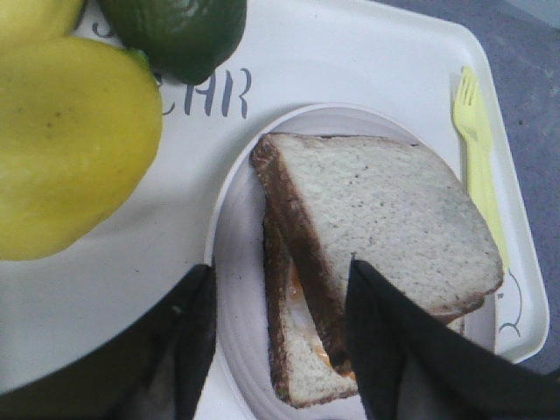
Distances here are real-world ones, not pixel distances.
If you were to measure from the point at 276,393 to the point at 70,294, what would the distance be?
0.10m

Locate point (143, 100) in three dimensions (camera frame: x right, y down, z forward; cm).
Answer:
(-5.0, -3.3, 15.7)

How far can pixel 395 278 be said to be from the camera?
203 millimetres

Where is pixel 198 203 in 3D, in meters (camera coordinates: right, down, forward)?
(-0.043, 0.007, 0.222)

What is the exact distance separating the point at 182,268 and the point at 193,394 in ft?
0.39

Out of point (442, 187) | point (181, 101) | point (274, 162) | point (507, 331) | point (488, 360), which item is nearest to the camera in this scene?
point (488, 360)

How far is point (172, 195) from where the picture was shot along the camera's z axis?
0.21m

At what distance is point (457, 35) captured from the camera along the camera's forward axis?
1.180 feet

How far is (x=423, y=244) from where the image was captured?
8.91 inches

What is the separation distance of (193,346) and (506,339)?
310mm

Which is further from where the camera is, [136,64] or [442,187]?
[442,187]

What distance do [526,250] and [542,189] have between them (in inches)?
3.50

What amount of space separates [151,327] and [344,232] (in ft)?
0.42

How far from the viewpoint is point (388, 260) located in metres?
0.21

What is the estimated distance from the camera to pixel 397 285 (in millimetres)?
202

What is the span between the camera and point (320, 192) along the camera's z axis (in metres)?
0.20

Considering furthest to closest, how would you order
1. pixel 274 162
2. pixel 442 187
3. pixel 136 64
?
pixel 442 187
pixel 274 162
pixel 136 64

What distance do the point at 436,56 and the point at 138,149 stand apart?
282 mm

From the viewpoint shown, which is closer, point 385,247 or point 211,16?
point 211,16

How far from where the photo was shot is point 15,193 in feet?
0.44

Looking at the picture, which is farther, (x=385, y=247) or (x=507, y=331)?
(x=507, y=331)

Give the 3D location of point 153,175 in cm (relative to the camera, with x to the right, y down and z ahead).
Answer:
(-6.3, -0.7, 21.2)

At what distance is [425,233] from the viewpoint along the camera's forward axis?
0.23m
